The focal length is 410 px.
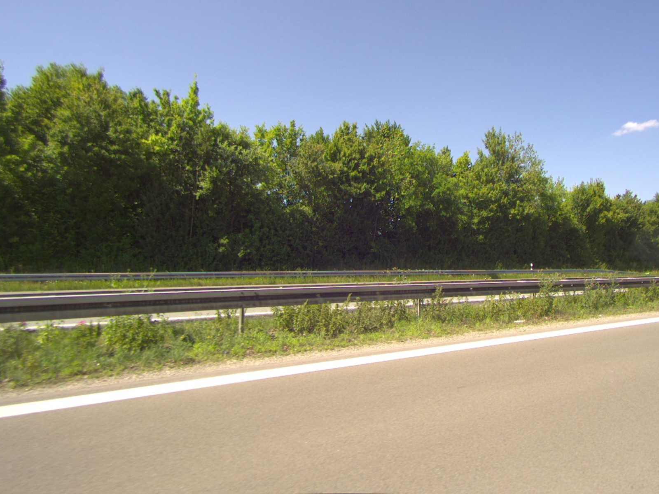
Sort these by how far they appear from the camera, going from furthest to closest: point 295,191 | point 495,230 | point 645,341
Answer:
point 495,230
point 295,191
point 645,341

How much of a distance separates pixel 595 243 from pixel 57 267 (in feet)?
188

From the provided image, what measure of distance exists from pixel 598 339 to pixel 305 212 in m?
25.4

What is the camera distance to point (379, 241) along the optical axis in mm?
35364

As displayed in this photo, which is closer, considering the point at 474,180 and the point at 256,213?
the point at 256,213

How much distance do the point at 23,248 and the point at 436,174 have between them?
96.4ft

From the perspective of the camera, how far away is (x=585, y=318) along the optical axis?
9.01 m

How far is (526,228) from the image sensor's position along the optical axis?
4340 cm

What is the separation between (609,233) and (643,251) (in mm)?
8597

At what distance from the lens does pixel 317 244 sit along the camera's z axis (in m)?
31.6

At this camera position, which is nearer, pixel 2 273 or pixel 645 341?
pixel 645 341

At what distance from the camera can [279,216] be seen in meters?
30.9

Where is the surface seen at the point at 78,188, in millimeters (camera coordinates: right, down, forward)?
(-14598, -3261, 24461)

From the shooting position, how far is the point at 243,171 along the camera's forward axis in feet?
93.8

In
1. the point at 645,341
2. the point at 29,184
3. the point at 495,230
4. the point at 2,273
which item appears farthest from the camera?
the point at 495,230

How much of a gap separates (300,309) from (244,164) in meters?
23.2

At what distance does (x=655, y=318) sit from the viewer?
889 cm

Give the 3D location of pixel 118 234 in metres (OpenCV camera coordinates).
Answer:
(-13.54, -0.78, 26.75)

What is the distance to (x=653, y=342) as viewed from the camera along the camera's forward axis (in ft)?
21.4

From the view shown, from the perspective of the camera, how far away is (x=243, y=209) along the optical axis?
3027cm

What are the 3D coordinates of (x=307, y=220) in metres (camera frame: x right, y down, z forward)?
(-1.65, -1.95, 31.25)

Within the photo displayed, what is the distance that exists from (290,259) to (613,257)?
1867 inches

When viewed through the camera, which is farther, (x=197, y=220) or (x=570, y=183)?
(x=570, y=183)
